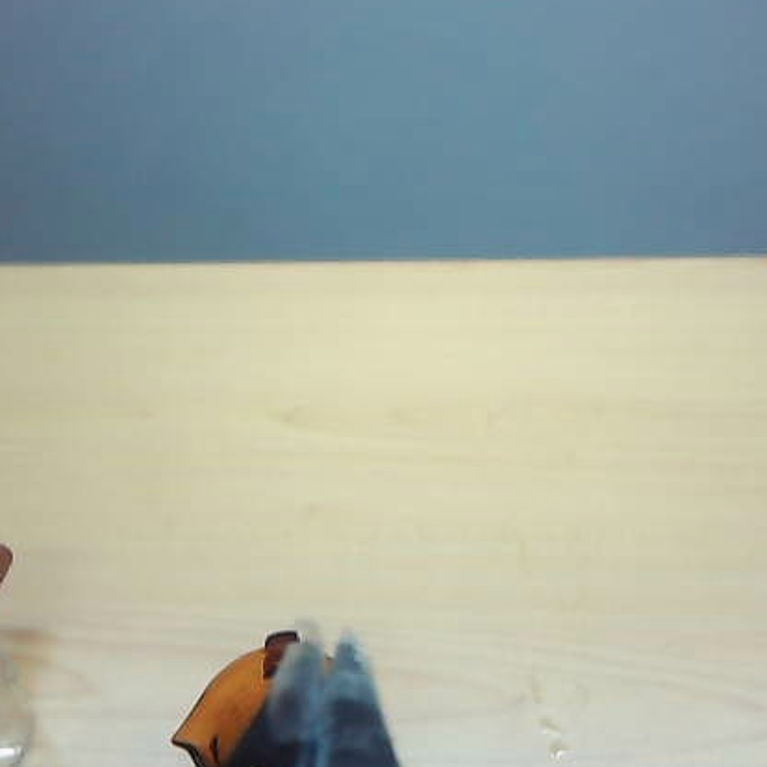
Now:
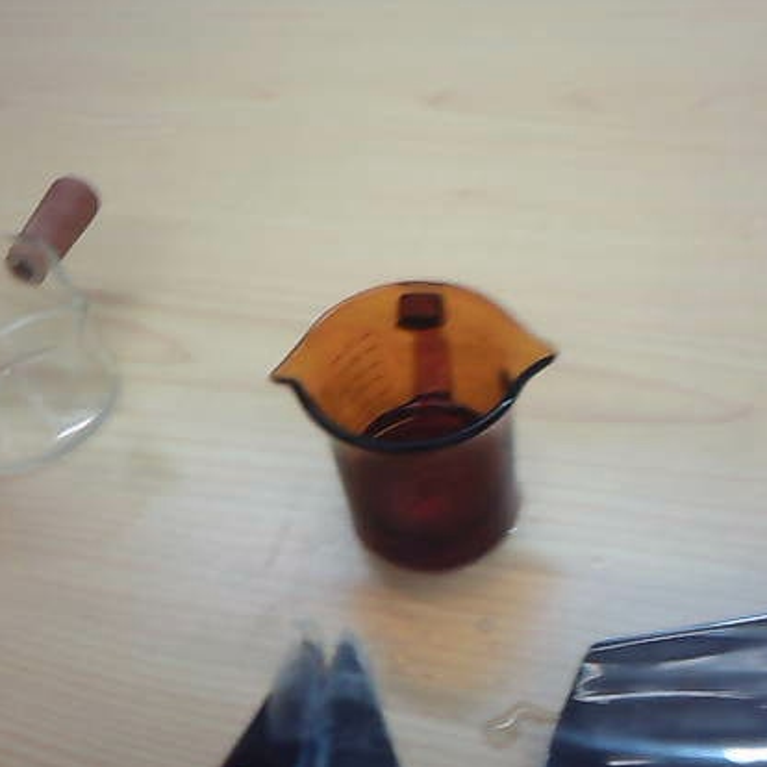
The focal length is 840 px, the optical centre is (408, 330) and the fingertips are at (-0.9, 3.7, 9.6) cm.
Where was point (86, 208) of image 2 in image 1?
[1, 564]
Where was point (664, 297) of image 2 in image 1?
[466, 600]
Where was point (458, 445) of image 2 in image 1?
out of view
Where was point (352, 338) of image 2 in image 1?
[232, 693]
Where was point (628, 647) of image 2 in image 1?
out of view
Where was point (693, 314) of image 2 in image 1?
[487, 615]
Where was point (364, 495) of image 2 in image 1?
out of view
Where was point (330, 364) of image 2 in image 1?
[216, 719]
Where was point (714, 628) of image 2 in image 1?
out of view
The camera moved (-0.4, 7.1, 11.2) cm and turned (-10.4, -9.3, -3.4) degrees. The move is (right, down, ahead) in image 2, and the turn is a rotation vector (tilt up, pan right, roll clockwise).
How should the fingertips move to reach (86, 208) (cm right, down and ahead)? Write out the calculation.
Same point in image 1: (1, 564)
Lens distortion: small
Without the rotation = (1, 564) rotated by (10.4, 9.3, 3.4) degrees = (160, 378)
Parallax in y = 378 - 208 = 170 px
Pixels from centre = 378 - 330 = 48 px
Depth = (focal length * move down - pixels from centre * move ahead) / parallax = (840 * 7.1 - 48 * 11.2) / 170 = (5964 - 537.6) / 170 = 5426.4 / 170 = 31.9 cm
Right of the camera = (x - centre x) * depth / focal length = (86 - 408) * 31.9 / 840 = -12.2 cm
Down from the camera = (y - centre y) * depth / focal length = (208 - 330) * 31.9 / 840 = -4.6 cm
Offset = (right, down, depth) - fingertips = (-12.2, -4.6, 31.9) - (-0.9, 3.7, 9.6) = (-11.3, -8.3, 22.3) cm
Is that point where the fingertips would close? no
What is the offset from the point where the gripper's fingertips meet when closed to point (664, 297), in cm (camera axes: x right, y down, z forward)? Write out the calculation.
Same point in image 1: (466, 600)
Lens distortion: small
Without the rotation = (466, 600) rotated by (10.4, 9.3, 3.4) degrees = (589, 450)
Parallax in y = 450 - 297 = 153 px
Pixels from centre = 450 - 330 = 120 px
Depth = (focal length * move down - pixels from centre * move ahead) / parallax = (840 * 7.1 - 120 * 11.2) / 153 = (5964 - 1344) / 153 = 4620 / 153 = 30.2 cm
Right of the camera = (x - centre x) * depth / focal length = (664 - 408) * 30.2 / 840 = 9.2 cm
Down from the camera = (y - centre y) * depth / focal length = (297 - 330) * 30.2 / 840 = -1.2 cm
Offset = (right, down, depth) - fingertips = (9.2, -1.2, 30.2) - (-0.9, 3.7, 9.6) = (10.1, -4.9, 20.6) cm
Is that point where the fingertips would close? no
